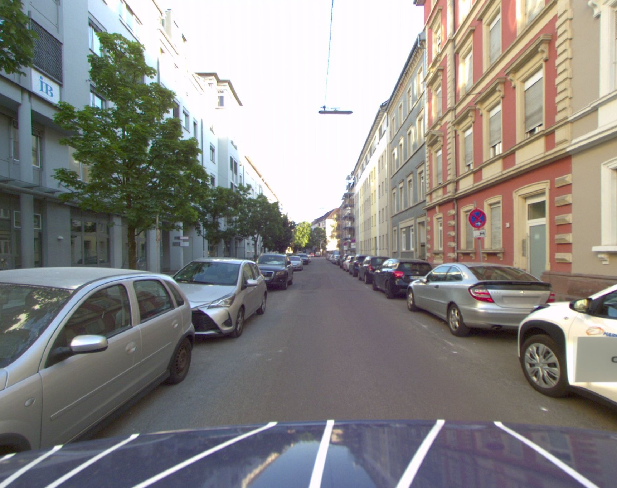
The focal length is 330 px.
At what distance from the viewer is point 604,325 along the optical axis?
8.80 ft

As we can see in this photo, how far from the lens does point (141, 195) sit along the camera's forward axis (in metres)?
8.91

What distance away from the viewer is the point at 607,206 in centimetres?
723

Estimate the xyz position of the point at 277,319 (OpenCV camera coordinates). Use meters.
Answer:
(-0.79, 2.03, 8.76)

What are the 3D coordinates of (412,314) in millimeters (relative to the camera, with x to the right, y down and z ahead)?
(2813, 1889, 8419)

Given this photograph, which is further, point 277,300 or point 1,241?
point 1,241

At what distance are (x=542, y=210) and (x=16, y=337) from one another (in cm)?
1310

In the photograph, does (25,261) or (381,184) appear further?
(381,184)

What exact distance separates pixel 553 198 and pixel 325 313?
738 cm

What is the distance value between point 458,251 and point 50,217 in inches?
673

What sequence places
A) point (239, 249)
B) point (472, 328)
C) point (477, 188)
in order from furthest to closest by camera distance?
point (239, 249), point (477, 188), point (472, 328)

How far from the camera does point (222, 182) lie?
3392 cm

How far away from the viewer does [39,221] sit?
12.5 m

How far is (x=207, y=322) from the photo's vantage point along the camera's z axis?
225 inches

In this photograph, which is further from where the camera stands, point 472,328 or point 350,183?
point 350,183

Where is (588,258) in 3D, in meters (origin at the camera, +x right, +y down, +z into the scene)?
(7.12, 0.36, 7.72)

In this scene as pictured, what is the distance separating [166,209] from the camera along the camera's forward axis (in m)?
11.1

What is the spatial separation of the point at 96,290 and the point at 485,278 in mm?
5991

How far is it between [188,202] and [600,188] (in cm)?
1208

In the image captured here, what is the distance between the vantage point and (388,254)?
3055 cm

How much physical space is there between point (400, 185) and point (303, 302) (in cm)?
1851

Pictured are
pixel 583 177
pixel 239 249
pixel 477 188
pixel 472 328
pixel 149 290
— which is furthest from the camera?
pixel 239 249

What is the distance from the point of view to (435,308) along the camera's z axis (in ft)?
22.0
